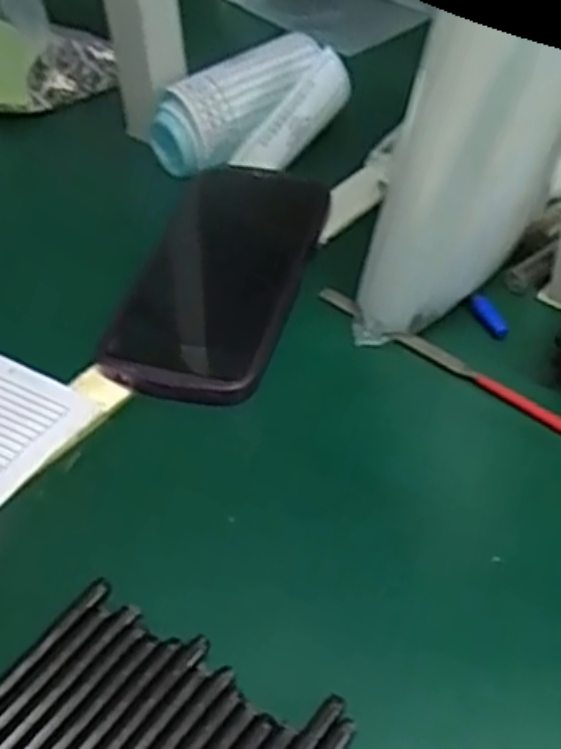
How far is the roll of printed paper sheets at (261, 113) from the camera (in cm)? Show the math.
Opposite edges: (154, 156), (348, 72)
Real size across the line of sight ≈ 12.6 cm
Size in pixels = √((348 − 154)² + (156 − 72)²) = 211 px
Focal length ≈ 920 px
Distance from the camera = focal length × real size ÷ size in pixels = 920 × 12.6 ÷ 211 = 54.9 cm
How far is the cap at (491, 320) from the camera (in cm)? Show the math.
Opposite edges: (471, 296), (505, 338)
Real size across the line of sight ≈ 2.7 cm
Size in pixels = √((505 − 471)² + (338 − 296)²) = 54 px
Distance from the camera = focal length × real size ÷ size in pixels = 920 × 2.7 ÷ 54 = 46.0 cm
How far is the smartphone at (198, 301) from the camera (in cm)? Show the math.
Opposite edges: (265, 171), (163, 399)
Real size across the line of sight ≈ 12.9 cm
Size in pixels = √((265 − 163)² + (399 − 171)²) = 250 px
Distance from the camera = focal length × real size ÷ size in pixels = 920 × 12.9 ÷ 250 = 47.5 cm
